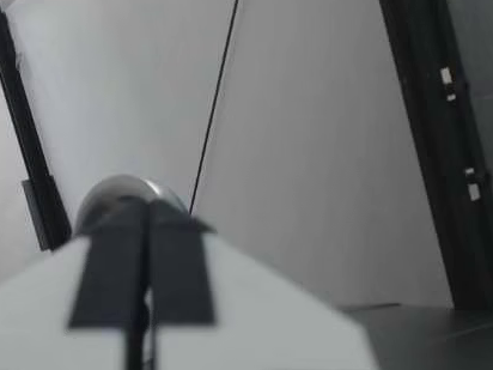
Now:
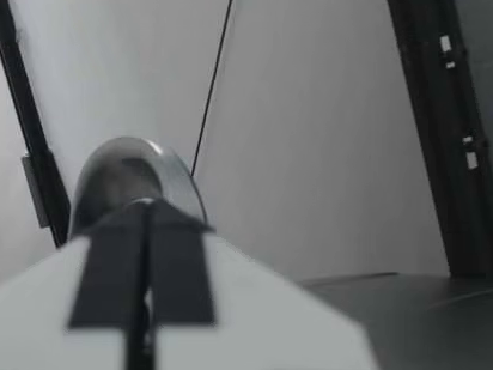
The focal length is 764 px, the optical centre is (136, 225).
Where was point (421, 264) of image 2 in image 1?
[424, 295]
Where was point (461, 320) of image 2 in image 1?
[465, 355]
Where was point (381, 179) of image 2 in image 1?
[382, 207]
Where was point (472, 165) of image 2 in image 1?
[474, 197]
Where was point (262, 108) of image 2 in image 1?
[263, 135]
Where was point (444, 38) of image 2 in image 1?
[445, 70]
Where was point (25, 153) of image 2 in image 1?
[26, 177]
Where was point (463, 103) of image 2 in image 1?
[465, 135]
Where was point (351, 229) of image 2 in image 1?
[352, 257]
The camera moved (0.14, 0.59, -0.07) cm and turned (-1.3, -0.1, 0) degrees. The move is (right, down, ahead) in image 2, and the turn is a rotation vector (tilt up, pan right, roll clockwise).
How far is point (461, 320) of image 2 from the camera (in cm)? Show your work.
Same point in image 1: (465, 355)
Lens distortion: small
With the camera's turn undone = (465, 355) rotated by (1.3, 0.1, 0) degrees = (465, 337)
Parallax in y = 337 − 320 = 17 px
Pixels from centre = 337 − 225 = 112 px
Depth = (focal length × move down − pixels from centre × move ahead) ÷ parallax = (764 × 0.59 − 112 × (-0.07)) ÷ 17 = (450.76 − (-7.84)) ÷ 17 = 458.6 ÷ 17 = 27.0 cm
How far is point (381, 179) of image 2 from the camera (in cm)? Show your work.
Same point in image 1: (382, 207)
Lens distortion: small
With the camera's turn undone = (382, 207) rotated by (1.3, 0.1, 0) degrees = (384, 190)
Parallax in y = 190 − 179 = 11 px
Pixels from centre = 190 − 225 = -35 px
Depth = (focal length × move down − pixels from centre × move ahead) ÷ parallax = (764 × 0.59 − (-35) × (-0.07)) ÷ 11 = (450.76 − 2.45) ÷ 11 = 448.31 ÷ 11 = 40.8 cm
